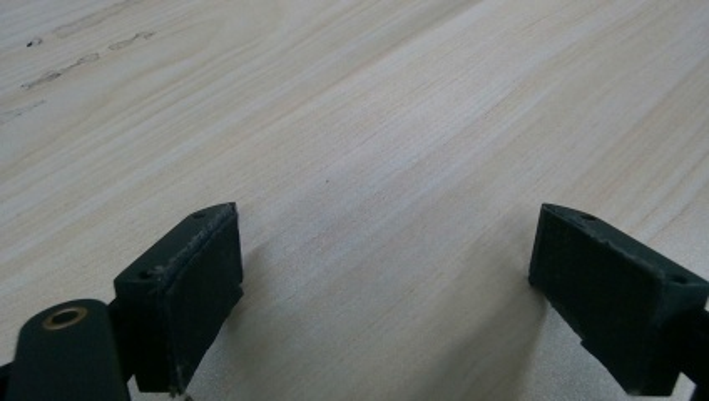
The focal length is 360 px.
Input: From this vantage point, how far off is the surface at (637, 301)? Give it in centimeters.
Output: 6.4 cm
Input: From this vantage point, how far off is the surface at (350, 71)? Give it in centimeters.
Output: 14.2 cm
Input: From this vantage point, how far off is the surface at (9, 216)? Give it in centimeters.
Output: 11.3 cm
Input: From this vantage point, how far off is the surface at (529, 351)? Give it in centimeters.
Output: 9.6 cm
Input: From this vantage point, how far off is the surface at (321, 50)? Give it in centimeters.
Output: 14.8 cm
